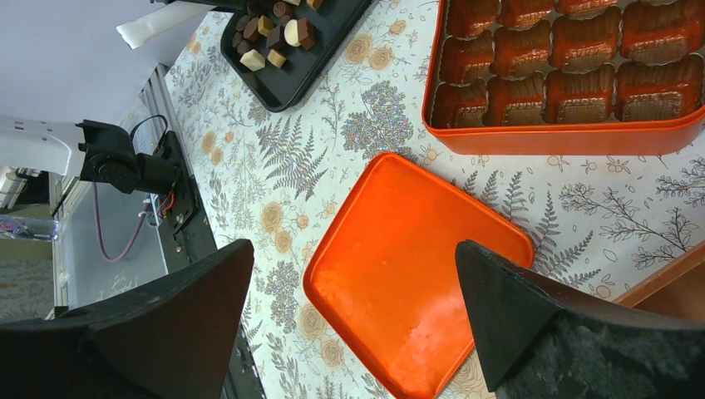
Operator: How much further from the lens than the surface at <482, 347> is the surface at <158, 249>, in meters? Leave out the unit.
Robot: 0.497
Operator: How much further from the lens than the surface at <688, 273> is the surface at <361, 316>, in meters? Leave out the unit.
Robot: 0.136
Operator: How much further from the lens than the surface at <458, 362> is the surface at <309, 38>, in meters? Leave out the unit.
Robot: 0.172
